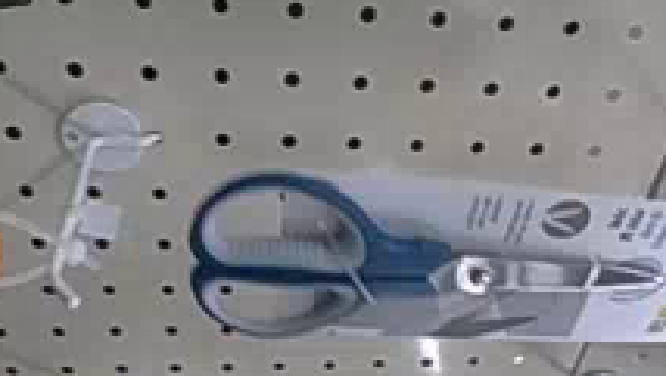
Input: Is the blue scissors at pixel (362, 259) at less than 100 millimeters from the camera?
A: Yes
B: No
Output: B
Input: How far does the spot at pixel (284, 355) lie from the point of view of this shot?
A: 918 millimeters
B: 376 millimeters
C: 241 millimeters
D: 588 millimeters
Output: B
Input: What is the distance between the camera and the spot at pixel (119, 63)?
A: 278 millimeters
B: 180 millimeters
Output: A
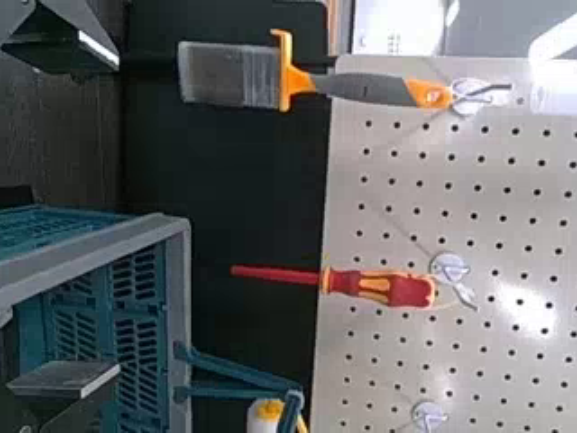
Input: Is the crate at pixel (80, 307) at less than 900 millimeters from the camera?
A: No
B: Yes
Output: B
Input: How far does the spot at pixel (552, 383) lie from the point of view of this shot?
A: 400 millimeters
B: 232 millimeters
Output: A
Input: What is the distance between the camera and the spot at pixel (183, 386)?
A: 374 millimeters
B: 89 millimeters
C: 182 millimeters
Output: A
